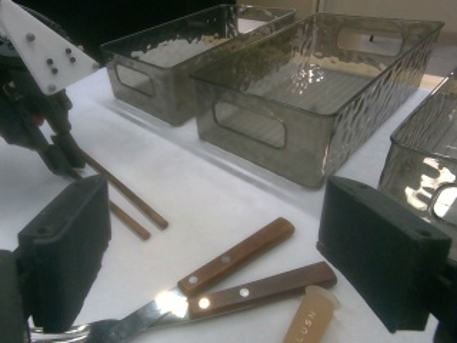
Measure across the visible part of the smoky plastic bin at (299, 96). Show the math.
Actual size ≈ 25.9 cm
Edge pixels: (220, 146), (431, 45)
Size in pixels = √((431 - 220)² + (146 - 45)²) = 234 px
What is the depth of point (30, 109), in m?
0.288
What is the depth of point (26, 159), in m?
0.374
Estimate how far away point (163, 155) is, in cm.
34.7
